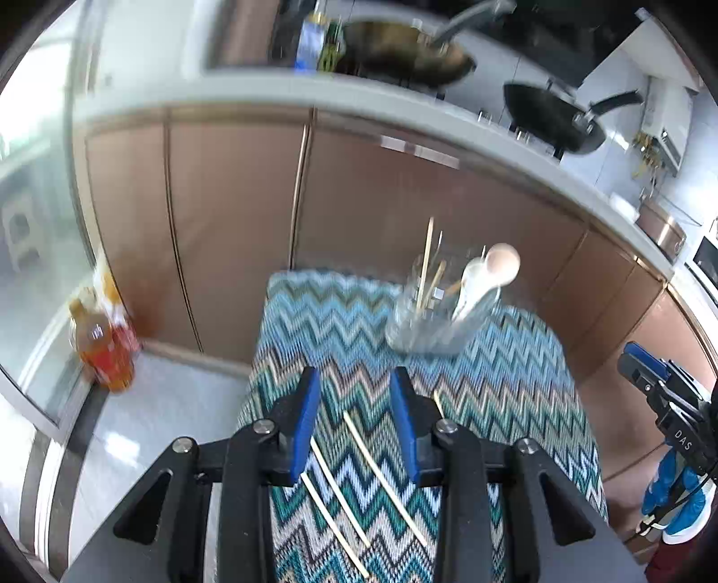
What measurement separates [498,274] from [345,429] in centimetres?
28.7

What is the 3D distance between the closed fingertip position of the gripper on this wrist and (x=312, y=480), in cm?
20.4

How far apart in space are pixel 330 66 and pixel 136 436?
4.051ft

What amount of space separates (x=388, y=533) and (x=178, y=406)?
0.728m

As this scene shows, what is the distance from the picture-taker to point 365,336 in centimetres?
42.0

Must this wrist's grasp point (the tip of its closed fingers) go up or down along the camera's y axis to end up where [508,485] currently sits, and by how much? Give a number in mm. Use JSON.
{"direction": "down", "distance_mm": 20}

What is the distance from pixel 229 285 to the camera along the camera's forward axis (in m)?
0.545

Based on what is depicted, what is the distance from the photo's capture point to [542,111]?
0.422 m

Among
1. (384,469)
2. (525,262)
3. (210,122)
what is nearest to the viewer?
(384,469)

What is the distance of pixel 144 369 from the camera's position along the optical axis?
703 millimetres

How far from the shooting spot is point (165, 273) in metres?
0.524

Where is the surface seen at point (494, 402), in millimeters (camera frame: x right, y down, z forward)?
(216, 157, 371)

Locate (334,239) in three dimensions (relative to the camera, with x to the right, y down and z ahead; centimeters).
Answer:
(-3.7, -10.8, 47.0)

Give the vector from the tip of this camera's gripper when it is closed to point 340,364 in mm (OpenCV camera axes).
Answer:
(-20, 51, 242)

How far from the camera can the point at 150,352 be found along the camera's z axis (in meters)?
0.742

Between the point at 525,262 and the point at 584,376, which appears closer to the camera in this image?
the point at 525,262

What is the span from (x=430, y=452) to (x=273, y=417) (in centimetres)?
5.2

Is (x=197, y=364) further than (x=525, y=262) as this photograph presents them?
Yes

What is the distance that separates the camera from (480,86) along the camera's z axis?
25.97 inches

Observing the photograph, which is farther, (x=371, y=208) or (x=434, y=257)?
(x=371, y=208)

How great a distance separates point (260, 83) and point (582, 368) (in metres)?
1.236

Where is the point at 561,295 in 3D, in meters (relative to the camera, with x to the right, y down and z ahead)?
(0.501, -0.016, 0.534)

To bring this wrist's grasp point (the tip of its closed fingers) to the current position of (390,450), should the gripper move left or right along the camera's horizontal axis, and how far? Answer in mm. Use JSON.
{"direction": "right", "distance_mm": 42}

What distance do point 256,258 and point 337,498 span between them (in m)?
0.427

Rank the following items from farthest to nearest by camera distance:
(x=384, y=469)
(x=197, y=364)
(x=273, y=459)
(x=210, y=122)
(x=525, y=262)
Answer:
(x=197, y=364) > (x=525, y=262) > (x=210, y=122) > (x=384, y=469) > (x=273, y=459)

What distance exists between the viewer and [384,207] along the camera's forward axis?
0.426m

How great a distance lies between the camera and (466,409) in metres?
0.356
